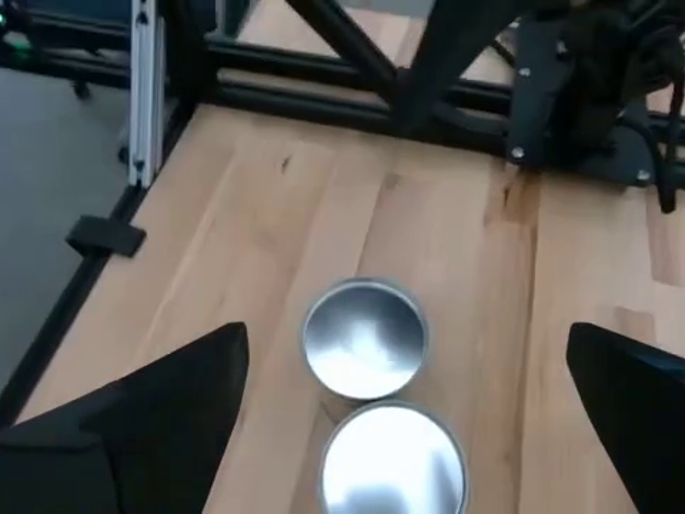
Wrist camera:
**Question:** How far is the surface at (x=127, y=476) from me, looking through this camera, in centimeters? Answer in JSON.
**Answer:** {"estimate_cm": 6.4}

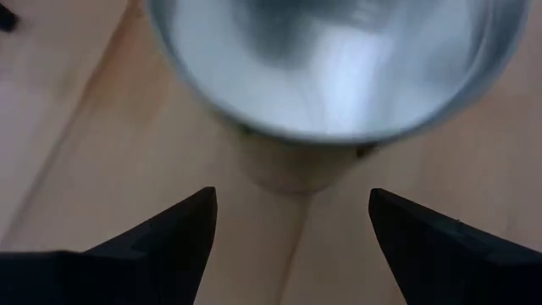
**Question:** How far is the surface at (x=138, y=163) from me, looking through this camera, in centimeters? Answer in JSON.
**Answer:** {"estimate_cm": 14.6}

